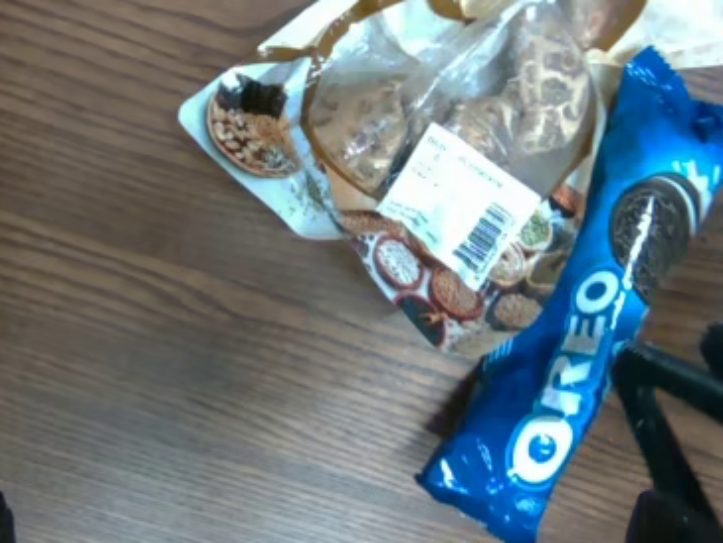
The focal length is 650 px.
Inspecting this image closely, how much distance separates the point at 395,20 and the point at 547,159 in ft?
0.241

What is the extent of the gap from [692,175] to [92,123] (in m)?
0.231

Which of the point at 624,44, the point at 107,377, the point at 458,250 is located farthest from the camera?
the point at 107,377

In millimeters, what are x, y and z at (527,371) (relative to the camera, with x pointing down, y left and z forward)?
(40, -66, 260)

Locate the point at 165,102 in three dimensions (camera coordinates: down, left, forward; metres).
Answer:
(-0.069, 0.080, 0.260)

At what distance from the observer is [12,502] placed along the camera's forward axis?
28.0 centimetres

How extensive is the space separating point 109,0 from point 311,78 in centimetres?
9.2

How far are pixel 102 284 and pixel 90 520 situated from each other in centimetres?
11.2

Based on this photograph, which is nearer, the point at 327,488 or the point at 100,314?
the point at 100,314

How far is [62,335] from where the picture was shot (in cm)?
27.1

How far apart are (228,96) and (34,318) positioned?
129 millimetres

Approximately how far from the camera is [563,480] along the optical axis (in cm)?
29.9

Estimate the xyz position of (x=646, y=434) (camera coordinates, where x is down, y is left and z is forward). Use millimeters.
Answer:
(52, -89, 207)

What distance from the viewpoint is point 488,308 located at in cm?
23.5

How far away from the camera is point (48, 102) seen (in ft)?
0.840

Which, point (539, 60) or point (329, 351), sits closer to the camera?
point (539, 60)

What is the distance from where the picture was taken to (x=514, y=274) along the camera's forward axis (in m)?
0.237

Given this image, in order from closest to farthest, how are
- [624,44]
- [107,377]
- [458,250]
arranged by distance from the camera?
[458,250]
[624,44]
[107,377]

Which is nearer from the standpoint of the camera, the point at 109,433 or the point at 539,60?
the point at 539,60

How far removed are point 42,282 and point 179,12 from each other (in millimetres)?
126

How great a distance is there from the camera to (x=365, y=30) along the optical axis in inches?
9.27

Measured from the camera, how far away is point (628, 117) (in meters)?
0.247

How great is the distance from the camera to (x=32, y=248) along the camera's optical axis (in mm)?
264
